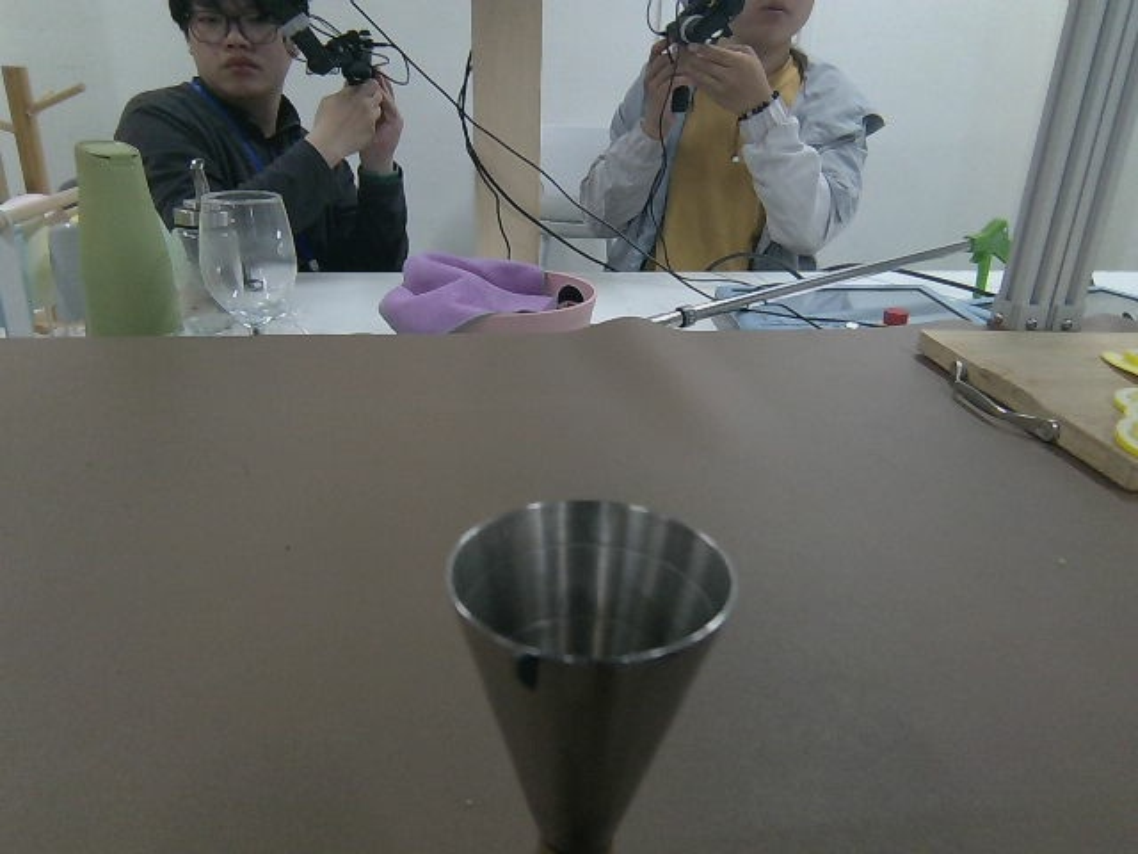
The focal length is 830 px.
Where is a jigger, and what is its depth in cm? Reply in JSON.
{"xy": [594, 604], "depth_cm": 15.5}
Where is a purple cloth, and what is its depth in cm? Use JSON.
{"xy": [445, 292], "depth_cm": 74.3}
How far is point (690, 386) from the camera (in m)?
0.555
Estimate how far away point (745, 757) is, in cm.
25.3
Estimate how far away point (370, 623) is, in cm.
30.8
